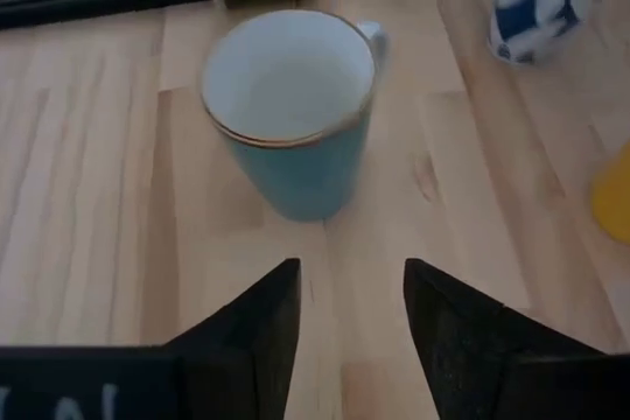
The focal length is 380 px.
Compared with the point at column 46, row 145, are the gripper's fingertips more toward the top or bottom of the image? bottom
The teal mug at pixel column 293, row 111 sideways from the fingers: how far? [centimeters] left: 2.6
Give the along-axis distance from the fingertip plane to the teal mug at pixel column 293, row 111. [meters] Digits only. 0.096
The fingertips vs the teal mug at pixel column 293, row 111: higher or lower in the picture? lower
